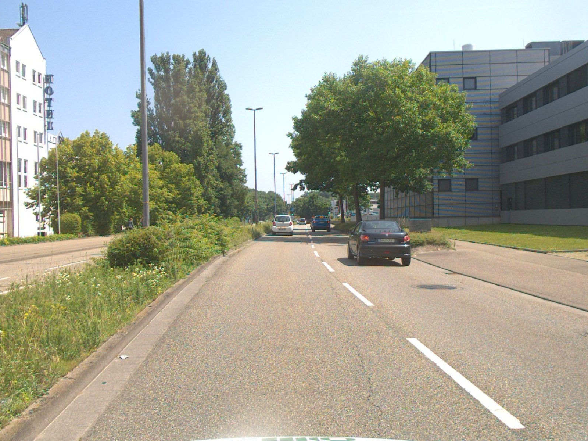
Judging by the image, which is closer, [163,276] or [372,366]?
[372,366]

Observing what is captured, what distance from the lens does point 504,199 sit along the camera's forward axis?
178 feet

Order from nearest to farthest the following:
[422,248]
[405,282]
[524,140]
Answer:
[405,282] < [422,248] < [524,140]

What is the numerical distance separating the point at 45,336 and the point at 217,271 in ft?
34.8

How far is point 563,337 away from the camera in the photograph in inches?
303

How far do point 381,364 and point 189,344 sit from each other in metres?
2.36

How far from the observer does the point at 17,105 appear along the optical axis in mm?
54801

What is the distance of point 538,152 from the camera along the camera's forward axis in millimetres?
46163

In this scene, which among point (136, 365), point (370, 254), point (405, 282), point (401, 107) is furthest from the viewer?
point (401, 107)

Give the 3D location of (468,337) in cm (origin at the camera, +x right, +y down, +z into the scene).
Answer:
(225, 144, 772)

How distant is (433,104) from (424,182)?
16.1 meters

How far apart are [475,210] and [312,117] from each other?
24195mm

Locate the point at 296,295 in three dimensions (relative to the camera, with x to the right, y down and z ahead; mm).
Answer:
(49, 1407, 11743)

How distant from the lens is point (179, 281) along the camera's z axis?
1235cm

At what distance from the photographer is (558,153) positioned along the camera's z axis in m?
41.8

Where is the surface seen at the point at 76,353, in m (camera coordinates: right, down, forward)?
(-2.08, 1.22, 5.65)

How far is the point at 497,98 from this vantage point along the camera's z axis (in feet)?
180

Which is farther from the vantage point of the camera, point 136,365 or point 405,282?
point 405,282

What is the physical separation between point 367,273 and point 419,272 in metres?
1.60

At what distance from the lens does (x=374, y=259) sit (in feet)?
58.3

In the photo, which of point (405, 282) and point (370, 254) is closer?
point (405, 282)

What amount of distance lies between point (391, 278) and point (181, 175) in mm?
63697

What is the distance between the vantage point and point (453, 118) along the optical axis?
3696 cm
